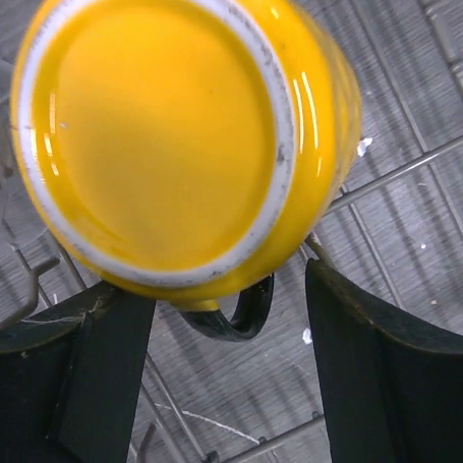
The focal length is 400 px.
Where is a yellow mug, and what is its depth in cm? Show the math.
Location: (186, 106)
Endpoints: (24, 38), (325, 206)
Size in pixels = sqrt((325 - 24)^2 + (206 - 38)^2) = 345 px
Physical size: about 7.7 cm
Distance = focal length * physical size / size in pixels = 400 * 7.7 / 345 = 8.9 cm
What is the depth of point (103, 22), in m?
0.083
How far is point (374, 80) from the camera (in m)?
0.201
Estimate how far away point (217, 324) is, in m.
0.126
